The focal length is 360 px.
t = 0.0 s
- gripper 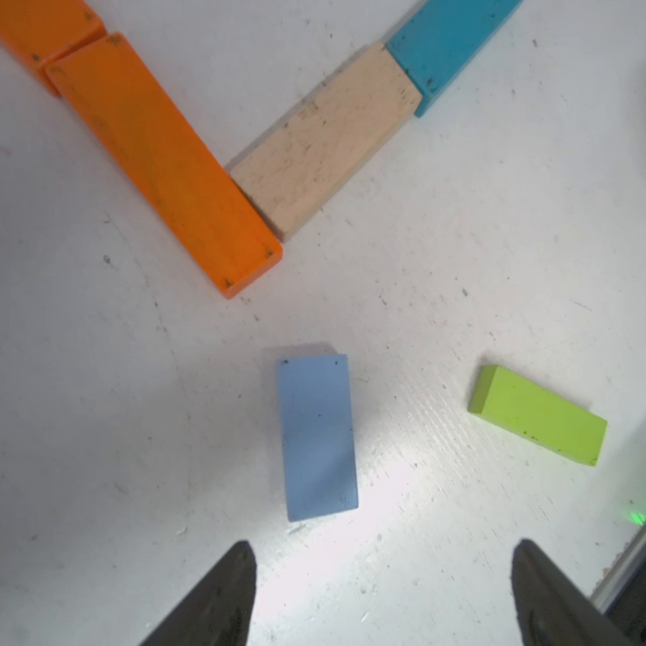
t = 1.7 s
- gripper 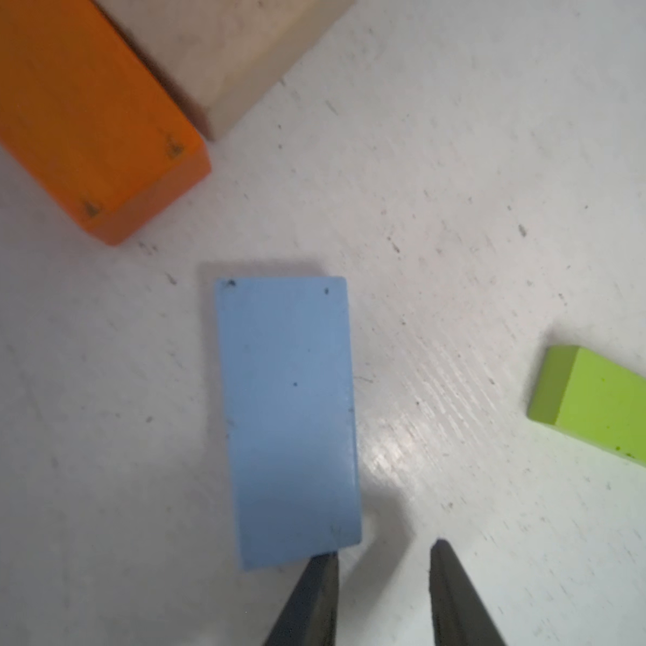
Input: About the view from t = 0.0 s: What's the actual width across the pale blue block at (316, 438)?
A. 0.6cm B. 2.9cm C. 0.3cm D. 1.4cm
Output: B. 2.9cm
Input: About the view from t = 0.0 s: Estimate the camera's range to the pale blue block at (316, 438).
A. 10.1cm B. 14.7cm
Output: B. 14.7cm
